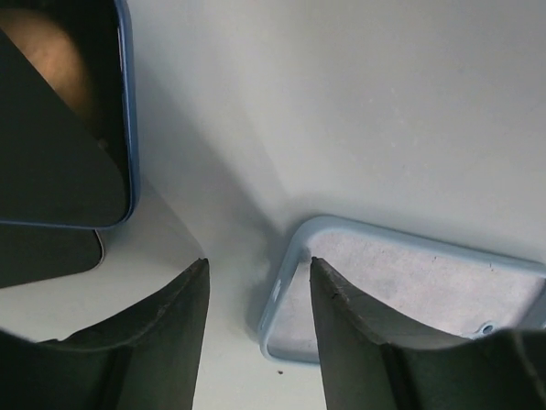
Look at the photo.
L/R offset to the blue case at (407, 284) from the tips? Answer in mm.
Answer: right: 73 mm
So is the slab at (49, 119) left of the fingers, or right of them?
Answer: left
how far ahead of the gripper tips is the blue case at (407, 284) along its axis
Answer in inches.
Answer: 0.3 in
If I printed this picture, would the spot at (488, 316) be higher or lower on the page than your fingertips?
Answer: lower
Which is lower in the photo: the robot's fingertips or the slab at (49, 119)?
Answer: the robot's fingertips
